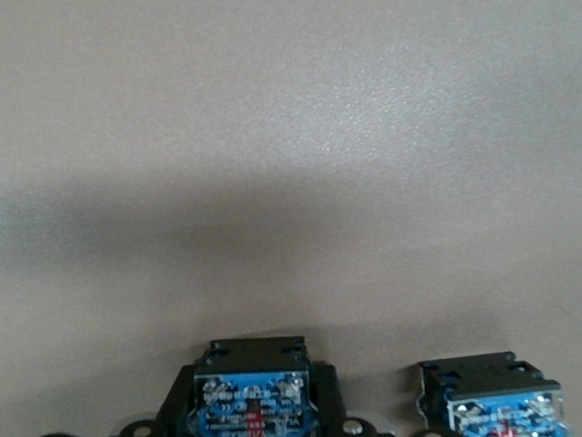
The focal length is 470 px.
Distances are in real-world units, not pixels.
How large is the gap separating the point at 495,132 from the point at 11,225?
16.0 centimetres

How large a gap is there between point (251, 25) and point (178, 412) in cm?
11.7

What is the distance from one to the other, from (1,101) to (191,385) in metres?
0.108

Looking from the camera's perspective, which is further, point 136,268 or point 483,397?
point 136,268

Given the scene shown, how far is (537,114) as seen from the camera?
150mm

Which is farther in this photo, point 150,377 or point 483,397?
point 150,377

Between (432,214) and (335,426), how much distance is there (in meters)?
0.073

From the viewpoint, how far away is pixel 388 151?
15.0cm

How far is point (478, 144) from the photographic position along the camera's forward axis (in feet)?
0.494

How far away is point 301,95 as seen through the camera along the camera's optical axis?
14.8 centimetres

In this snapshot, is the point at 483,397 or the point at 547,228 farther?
the point at 547,228

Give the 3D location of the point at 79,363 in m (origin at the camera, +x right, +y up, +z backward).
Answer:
(-0.071, -0.049, -0.154)

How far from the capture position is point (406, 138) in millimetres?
150

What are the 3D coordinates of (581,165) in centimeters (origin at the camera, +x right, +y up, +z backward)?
(9.5, 1.8, -15.2)

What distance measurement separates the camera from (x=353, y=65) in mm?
147

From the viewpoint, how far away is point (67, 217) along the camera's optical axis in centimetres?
15.0

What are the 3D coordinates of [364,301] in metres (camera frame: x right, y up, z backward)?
(0.024, -0.028, -0.155)

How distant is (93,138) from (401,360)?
0.410 feet

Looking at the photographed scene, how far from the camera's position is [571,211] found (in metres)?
0.153

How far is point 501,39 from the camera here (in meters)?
0.147
